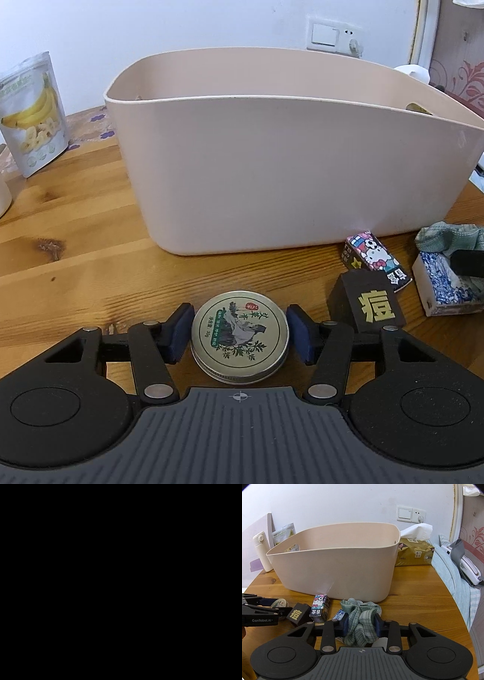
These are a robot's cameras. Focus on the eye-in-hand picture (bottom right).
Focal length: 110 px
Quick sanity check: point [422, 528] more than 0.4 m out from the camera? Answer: no
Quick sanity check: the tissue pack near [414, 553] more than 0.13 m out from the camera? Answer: yes
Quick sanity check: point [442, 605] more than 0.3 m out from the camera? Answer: no
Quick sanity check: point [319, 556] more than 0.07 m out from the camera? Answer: yes
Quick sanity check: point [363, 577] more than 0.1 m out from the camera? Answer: yes
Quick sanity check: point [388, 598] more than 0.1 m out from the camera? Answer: yes
